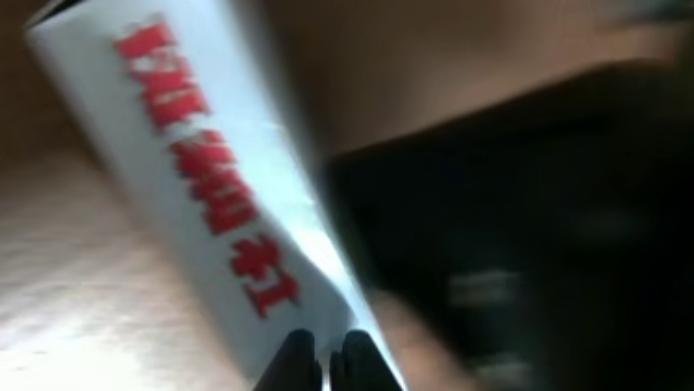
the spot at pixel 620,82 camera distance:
10.0cm.
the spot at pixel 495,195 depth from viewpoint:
10.7cm.
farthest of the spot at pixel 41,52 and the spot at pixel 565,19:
The spot at pixel 565,19.
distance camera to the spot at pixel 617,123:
9.4cm.
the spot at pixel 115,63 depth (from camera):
10.9cm.
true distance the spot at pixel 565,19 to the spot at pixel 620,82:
11.6cm.
